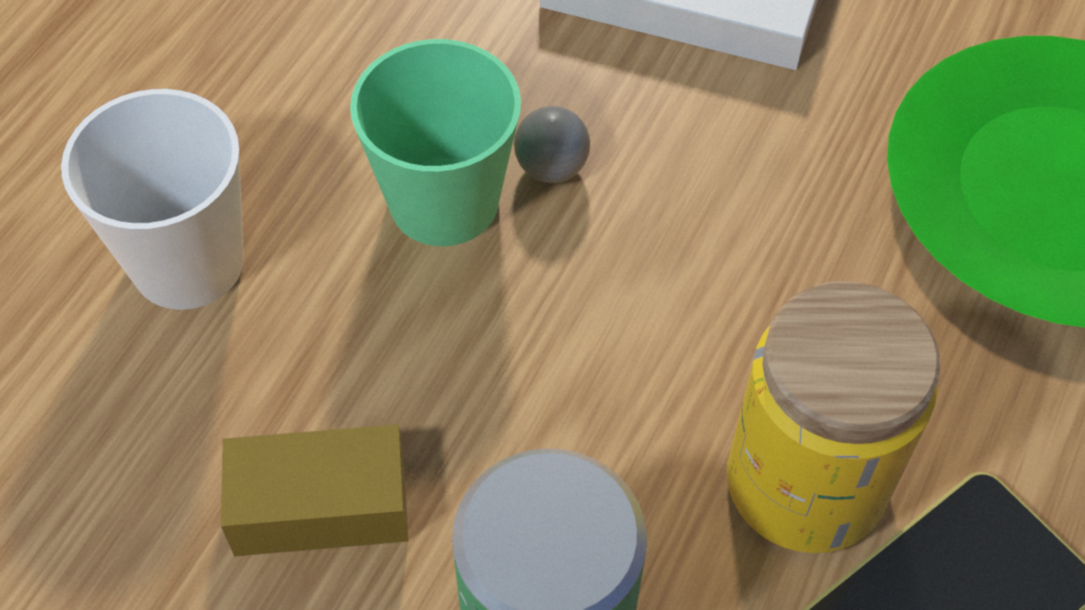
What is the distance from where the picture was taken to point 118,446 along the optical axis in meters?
0.705

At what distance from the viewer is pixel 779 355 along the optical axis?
592mm

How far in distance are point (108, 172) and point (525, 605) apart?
0.317m

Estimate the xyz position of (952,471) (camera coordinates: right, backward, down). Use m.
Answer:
(0.192, -0.701, 0.078)

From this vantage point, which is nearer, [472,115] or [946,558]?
[946,558]

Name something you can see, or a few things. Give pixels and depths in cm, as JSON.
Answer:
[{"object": "jar", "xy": [831, 415], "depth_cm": 57.8}, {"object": "ball", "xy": [552, 144], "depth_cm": 75.6}]

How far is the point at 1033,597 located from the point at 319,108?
0.440m

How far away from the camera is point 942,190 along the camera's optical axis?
775 mm

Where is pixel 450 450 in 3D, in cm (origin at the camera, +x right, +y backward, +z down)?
(-4.3, -70.5, 6.9)

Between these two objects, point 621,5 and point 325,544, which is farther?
point 621,5

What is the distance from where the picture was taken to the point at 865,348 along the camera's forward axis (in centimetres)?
59.4

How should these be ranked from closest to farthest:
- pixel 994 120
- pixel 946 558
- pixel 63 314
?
pixel 946 558, pixel 63 314, pixel 994 120

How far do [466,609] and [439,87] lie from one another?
286 millimetres

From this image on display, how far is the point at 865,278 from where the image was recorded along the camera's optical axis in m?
0.757

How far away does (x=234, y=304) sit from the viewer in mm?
747

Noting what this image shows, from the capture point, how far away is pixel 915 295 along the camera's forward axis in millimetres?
752

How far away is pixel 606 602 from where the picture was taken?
0.552m

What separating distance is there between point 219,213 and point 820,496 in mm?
297
